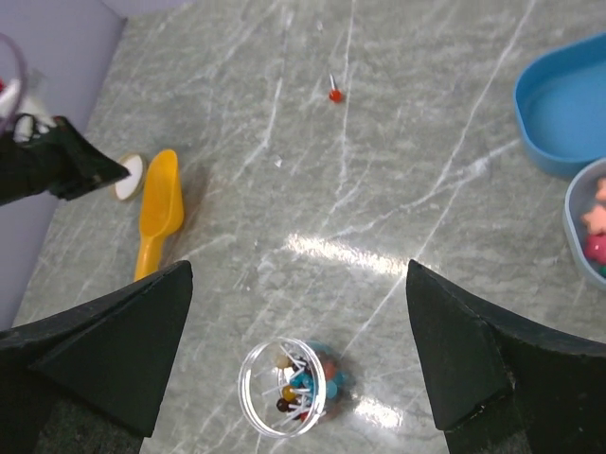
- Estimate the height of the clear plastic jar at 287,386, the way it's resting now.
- 53 millimetres
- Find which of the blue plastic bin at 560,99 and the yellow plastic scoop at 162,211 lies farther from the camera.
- the yellow plastic scoop
